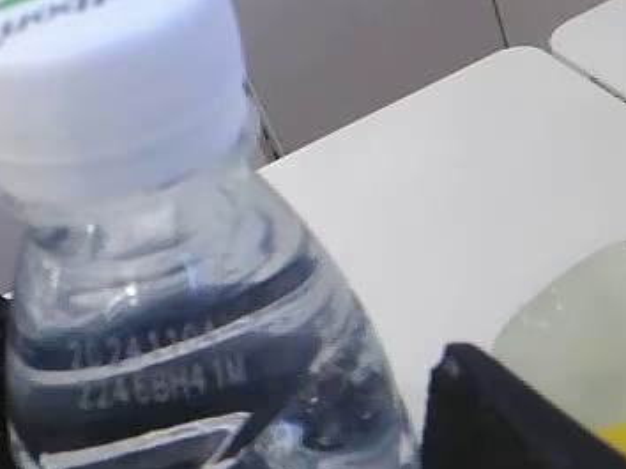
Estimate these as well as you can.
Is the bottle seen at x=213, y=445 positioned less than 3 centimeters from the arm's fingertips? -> Yes.
